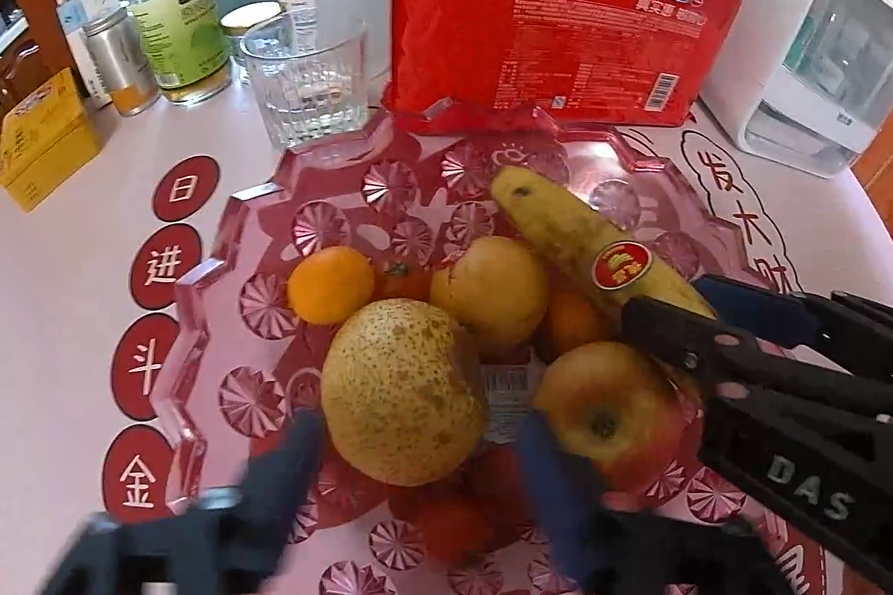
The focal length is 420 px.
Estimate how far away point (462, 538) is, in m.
0.150
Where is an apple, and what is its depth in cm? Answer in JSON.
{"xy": [613, 413], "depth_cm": 13.8}
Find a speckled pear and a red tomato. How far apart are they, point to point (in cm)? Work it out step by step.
Speckled pear: at (400, 392), depth: about 13.1 cm
Red tomato: at (451, 523), depth: about 15.1 cm
Offset across the image: about 6.1 cm
Depth offset = 15.1 - 13.1 = 2.0 cm
Distance = sqrt(offset across the image^2 + depth offset^2) = sqrt(6.1^2 + 2.0^2) = 6.4 cm
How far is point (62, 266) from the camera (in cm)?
22.7
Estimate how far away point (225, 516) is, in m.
0.070
